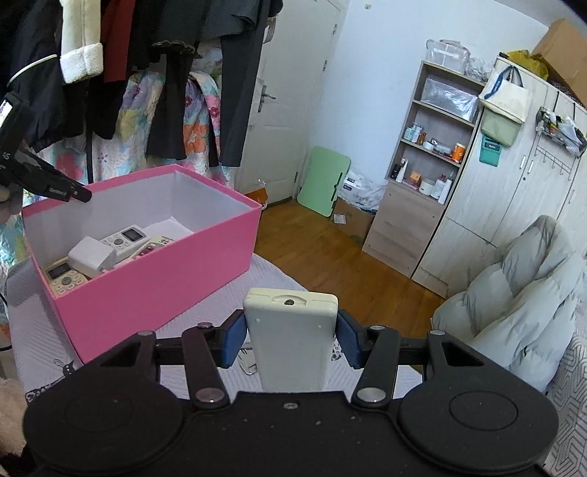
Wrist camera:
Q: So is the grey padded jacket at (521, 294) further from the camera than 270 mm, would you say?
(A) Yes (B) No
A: (A) Yes
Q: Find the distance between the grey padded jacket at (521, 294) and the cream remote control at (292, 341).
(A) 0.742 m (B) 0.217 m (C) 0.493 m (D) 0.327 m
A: (A) 0.742 m
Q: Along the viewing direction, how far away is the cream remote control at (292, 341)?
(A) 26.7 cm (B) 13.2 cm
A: (B) 13.2 cm
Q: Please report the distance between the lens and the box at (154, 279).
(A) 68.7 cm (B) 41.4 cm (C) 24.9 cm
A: (C) 24.9 cm
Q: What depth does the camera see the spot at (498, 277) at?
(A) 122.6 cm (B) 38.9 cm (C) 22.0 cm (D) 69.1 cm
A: (D) 69.1 cm
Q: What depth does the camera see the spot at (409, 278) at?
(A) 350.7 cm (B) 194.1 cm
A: (B) 194.1 cm
